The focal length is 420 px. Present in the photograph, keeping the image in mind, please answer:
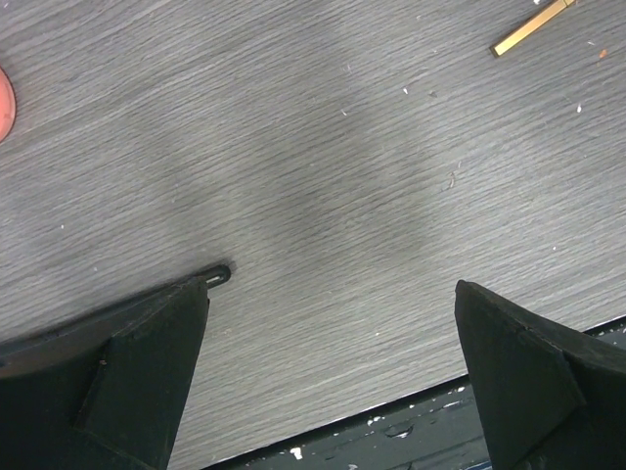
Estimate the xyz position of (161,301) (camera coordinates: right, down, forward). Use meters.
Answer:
(-0.041, 0.018, 0.118)

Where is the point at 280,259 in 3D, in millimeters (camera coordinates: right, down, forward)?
(-19, 15, 248)

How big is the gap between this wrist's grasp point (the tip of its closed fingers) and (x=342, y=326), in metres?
0.113

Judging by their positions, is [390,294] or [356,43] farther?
[390,294]

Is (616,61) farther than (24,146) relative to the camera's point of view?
No

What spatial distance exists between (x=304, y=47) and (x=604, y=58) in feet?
0.521

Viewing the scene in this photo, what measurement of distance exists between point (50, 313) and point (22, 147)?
9.9 centimetres

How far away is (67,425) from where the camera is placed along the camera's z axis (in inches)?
2.95

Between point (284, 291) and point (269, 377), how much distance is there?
5.8 centimetres

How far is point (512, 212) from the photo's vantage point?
0.234 meters

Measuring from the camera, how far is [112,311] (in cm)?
26.1

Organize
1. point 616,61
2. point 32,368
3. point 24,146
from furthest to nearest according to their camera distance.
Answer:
point 24,146 → point 616,61 → point 32,368

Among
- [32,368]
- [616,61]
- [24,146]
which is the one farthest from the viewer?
[24,146]

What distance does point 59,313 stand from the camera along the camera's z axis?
0.264 metres

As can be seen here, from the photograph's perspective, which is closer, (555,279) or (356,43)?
(356,43)

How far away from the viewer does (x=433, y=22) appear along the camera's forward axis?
0.215m

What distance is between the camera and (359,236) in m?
0.242

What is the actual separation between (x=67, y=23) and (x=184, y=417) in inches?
9.33

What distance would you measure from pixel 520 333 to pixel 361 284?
0.157 m

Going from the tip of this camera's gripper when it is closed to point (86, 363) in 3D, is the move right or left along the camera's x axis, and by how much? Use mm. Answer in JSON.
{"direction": "left", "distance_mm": 48}

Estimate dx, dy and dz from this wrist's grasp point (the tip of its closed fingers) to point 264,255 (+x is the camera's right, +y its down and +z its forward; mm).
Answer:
(-34, -7, 99)

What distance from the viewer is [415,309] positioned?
0.821 ft

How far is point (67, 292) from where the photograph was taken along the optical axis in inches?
10.24

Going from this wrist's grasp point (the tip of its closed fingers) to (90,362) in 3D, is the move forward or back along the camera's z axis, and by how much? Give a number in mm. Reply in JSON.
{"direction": "back", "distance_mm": 68}

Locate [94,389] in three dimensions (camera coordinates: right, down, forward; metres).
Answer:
(-0.042, 0.029, 0.083)

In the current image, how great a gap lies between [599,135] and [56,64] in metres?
0.296

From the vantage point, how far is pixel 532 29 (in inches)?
8.23
